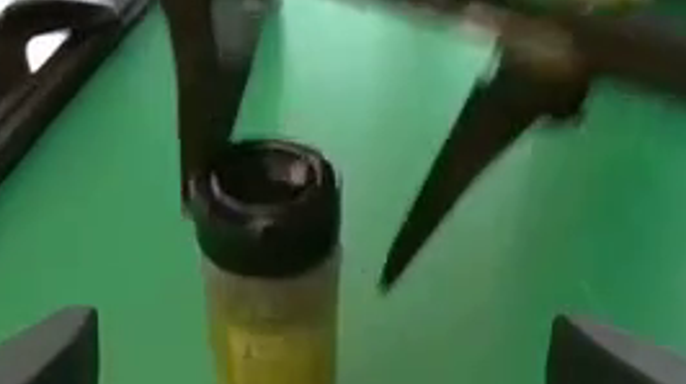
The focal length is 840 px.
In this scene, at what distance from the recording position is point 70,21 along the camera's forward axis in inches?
18.64

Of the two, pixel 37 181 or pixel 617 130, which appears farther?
pixel 617 130

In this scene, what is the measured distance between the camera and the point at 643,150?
425 millimetres

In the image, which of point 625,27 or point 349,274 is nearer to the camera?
point 625,27

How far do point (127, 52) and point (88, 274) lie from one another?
0.183m

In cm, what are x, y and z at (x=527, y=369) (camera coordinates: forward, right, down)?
(32.0, 6.8, 6.6)

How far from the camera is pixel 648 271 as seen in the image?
0.361 metres

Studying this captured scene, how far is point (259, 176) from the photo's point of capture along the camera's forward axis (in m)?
0.248

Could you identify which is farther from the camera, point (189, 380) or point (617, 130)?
point (617, 130)

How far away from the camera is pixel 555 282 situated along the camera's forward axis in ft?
1.167

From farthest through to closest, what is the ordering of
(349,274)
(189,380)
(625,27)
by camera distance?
(349,274)
(189,380)
(625,27)

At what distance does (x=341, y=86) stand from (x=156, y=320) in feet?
0.616

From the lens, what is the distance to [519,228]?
0.380 meters

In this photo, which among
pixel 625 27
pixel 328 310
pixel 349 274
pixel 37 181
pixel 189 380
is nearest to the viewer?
pixel 625 27

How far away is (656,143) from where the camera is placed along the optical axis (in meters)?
0.429

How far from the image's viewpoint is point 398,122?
1.442 feet

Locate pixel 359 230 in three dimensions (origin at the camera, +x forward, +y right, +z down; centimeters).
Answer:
(37.6, 0.6, 1.7)

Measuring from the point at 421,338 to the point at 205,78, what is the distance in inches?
5.62

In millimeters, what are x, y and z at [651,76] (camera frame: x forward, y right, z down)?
(210, 73, -28)

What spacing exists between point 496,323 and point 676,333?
6.8 centimetres

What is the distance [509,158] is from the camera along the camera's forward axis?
1.371ft

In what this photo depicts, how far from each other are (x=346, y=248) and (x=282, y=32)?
0.627 feet

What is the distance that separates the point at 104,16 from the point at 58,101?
0.232 ft
